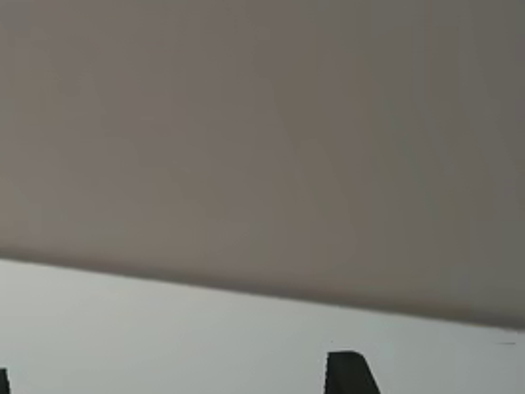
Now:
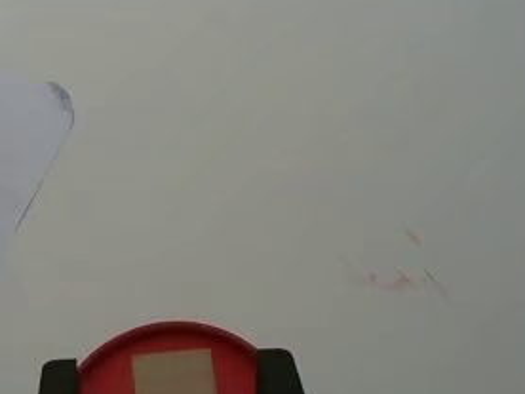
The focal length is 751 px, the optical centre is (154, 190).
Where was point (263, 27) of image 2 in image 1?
[239, 388]
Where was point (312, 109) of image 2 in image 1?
out of view
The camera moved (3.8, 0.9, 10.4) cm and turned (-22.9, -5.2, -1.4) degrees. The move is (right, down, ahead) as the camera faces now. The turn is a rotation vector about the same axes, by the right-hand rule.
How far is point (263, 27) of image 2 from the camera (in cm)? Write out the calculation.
Match in image 1: (239, 388)
Lens distortion: small
Without the rotation = (239, 388) rotated by (22.9, 5.2, 1.4) degrees = (306, 86)
Shift in y = 86 − 27 = 59 px
Pixels from centre = 86 − 190 = -104 px
Depth = (focal length × move down − pixels from centre × move ahead) / shift = (751 × 0.9 − (-104) × 10.4) / 59 = (675.9 − (-1081.6)) / 59 = 1757.5 / 59 = 29.8 cm
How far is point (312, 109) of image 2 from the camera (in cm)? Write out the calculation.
Match in image 1: out of view, so can't triangulate
Estimated depth ≈ 27.0 cm
